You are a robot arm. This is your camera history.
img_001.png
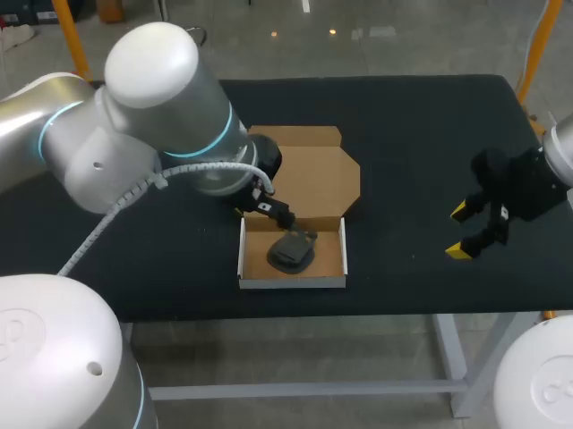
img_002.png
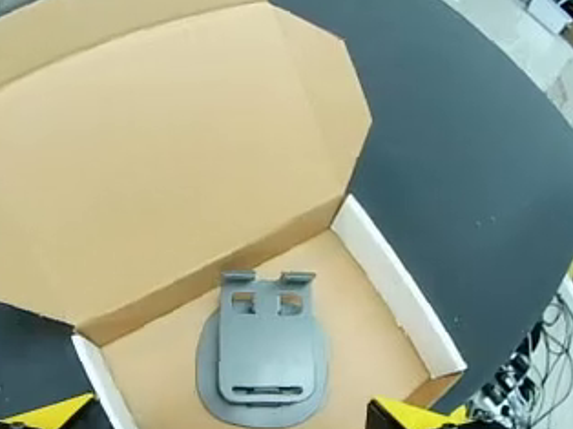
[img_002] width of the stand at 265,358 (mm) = 83
